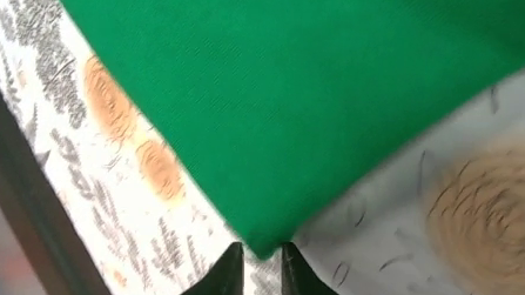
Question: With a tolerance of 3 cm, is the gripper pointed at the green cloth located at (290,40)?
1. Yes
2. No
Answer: 2

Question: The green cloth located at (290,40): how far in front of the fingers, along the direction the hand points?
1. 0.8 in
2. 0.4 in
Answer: 1

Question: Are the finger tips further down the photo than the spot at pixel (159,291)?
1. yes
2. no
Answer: 2

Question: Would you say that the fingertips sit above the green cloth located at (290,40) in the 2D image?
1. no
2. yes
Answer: 1

